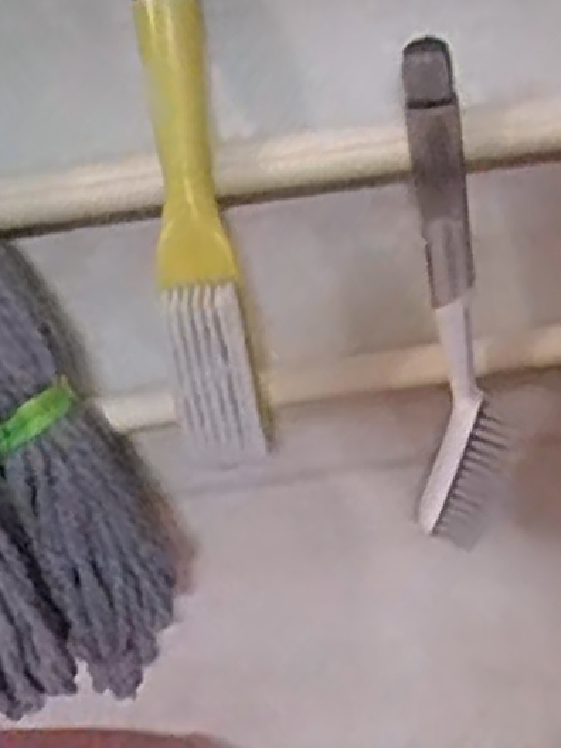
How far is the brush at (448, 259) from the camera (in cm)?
49.3
